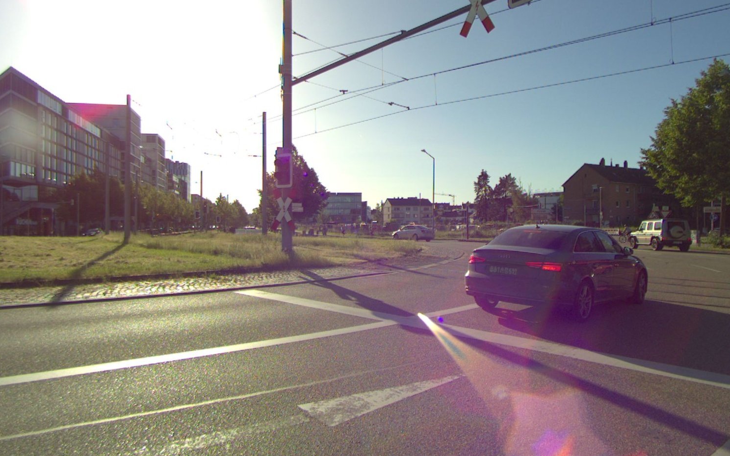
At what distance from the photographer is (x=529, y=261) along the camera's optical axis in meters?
6.77

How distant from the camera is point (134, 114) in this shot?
1111 inches

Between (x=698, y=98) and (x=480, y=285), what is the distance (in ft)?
117

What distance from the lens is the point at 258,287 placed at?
9950 millimetres

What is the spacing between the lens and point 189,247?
19250 millimetres

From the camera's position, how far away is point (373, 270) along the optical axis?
1310cm

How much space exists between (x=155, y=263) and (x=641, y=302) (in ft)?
33.8

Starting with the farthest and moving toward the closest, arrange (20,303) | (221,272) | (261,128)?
(261,128) > (221,272) > (20,303)

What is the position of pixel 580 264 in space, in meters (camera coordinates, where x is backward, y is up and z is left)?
(-7.40, -0.51, -3.20)

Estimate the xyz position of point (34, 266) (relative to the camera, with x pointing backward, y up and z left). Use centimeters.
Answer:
(-1022, -82, 724)

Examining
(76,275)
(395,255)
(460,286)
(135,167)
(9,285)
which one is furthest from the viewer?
(135,167)

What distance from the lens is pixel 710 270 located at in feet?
48.6

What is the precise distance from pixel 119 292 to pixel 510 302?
22.4ft

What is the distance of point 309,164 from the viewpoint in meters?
78.4

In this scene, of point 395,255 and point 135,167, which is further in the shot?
point 135,167

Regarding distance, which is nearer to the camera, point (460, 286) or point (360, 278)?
point (460, 286)

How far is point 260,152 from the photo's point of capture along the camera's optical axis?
108 feet

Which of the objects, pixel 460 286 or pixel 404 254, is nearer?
pixel 460 286

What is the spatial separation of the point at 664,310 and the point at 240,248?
39.3ft

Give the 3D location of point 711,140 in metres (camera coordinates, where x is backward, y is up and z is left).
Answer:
(-31.34, 5.30, -21.68)

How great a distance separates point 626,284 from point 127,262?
10810 millimetres

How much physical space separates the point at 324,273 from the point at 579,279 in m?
6.04

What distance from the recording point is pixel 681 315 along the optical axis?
7807 millimetres
